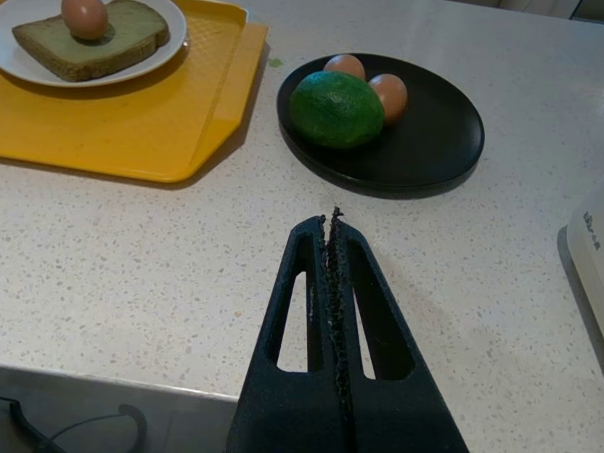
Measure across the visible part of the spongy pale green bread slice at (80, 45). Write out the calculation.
Actual size ≈ 12.5 cm
Opposite edges: (34, 58), (165, 23)
Size in the image = √((165 − 34)² + (58 − 23)²) = 136 px
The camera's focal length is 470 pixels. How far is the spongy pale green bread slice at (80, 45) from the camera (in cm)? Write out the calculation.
Distance = focal length × actual size ÷ size in the image = 470 × 12.5 ÷ 136 = 43.2 cm
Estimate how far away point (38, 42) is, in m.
0.425
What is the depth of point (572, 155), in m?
0.442
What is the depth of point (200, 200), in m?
0.367
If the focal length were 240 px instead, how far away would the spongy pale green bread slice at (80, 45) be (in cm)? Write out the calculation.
Distance = focal length × actual size ÷ size in the image = 240 × 12.5 ÷ 136 = 22.1 cm
